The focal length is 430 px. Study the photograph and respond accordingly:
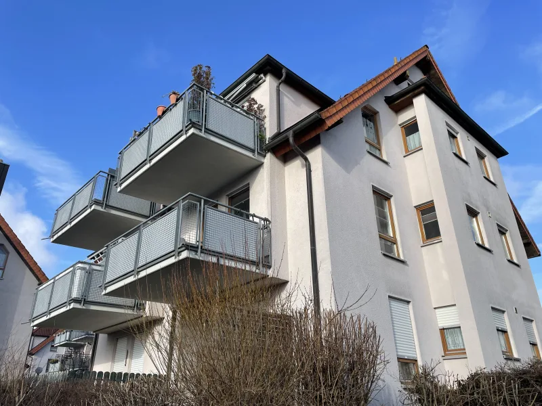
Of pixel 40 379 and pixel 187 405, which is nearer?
pixel 187 405

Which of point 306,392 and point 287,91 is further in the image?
point 287,91

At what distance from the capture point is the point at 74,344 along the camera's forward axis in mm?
34500

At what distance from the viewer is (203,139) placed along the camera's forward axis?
10055 millimetres

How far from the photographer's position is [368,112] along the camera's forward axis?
13.2m

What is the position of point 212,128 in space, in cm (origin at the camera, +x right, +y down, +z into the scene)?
(-138, -176, 1021)

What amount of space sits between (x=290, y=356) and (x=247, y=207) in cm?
601

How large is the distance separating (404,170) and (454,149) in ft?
8.77

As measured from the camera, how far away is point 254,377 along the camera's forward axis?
524cm

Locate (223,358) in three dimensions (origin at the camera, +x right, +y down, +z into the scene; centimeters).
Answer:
(-58, 191, 533)

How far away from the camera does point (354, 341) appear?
6.38m

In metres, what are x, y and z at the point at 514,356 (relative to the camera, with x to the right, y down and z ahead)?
(6.54, 4.12, 11.67)

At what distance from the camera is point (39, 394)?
32.0 ft

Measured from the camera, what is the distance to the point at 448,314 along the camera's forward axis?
36.2 feet

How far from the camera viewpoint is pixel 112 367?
14.8 m

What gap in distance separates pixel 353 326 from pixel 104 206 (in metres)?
10.2

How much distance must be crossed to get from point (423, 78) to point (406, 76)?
2169 millimetres

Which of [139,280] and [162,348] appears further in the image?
[139,280]

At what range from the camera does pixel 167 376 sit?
6.22 metres

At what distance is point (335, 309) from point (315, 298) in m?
0.44

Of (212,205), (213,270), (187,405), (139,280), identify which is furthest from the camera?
(212,205)

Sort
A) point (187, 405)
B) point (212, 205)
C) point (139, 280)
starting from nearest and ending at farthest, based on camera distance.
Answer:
1. point (187, 405)
2. point (139, 280)
3. point (212, 205)

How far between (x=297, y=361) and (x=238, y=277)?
1446 millimetres
